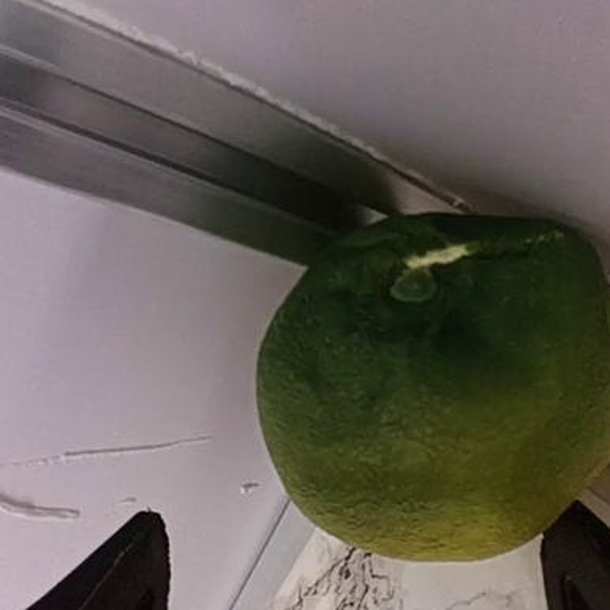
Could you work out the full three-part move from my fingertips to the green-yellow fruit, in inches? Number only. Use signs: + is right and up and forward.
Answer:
+0.5, +1.5, -0.2
